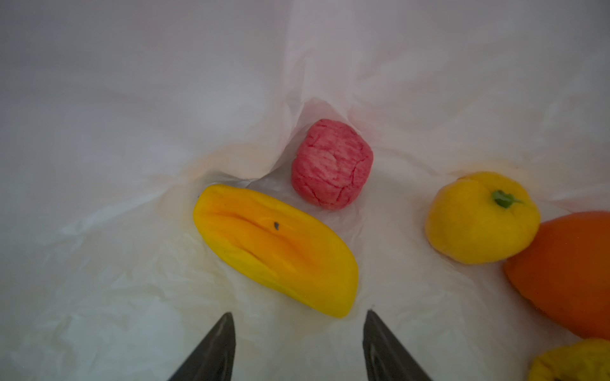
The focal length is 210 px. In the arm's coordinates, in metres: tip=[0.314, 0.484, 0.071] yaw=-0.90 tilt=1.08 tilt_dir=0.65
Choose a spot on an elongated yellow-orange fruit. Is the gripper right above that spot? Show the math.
Elongated yellow-orange fruit: at (274, 247)
Where the gripper would land: (297, 334)
Error right in the picture ≈ -0.017 m
Error up in the picture ≈ 0.044 m
Picture right, in the arm's axes = (cos(yaw), sin(yaw)) = (cos(-0.90), sin(-0.90)) = (0.622, -0.783)
Picture up, in the arm's axes = (-sin(yaw), cos(yaw)) = (0.783, 0.622)
Move = error right × picture right + error up × picture up = -0.017 × (0.622, -0.783) + 0.044 × (0.783, 0.622) = (0.024, 0.041) m
Target = tip + move = (0.314, 0.484) + (0.024, 0.041) = (0.338, 0.525) m
Length of the move = √(0.024² + 0.041²) = 0.048 m
Lined up (within 0.02 m)? 0.048 ≥ 0.02, so no
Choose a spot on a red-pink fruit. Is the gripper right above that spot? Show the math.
Red-pink fruit: at (331, 165)
Where the gripper would land: (297, 334)
Error right in the picture ≈ 0.022 m
Error up in the picture ≈ 0.097 m
Picture right, in the arm's axes = (cos(yaw), sin(yaw)) = (cos(-0.90), sin(-0.90)) = (0.622, -0.783)
Picture up, in the arm's axes = (-sin(yaw), cos(yaw)) = (0.783, 0.622)
Move = error right × picture right + error up × picture up = 0.022 × (0.622, -0.783) + 0.097 × (0.783, 0.622) = (0.090, 0.043) m
Target = tip + move = (0.314, 0.484) + (0.090, 0.043) = (0.404, 0.527) m
Length of the move = √(0.090² + 0.043²) = 0.100 m
Lined up (within 0.02 m)? 0.100 ≥ 0.02, so no
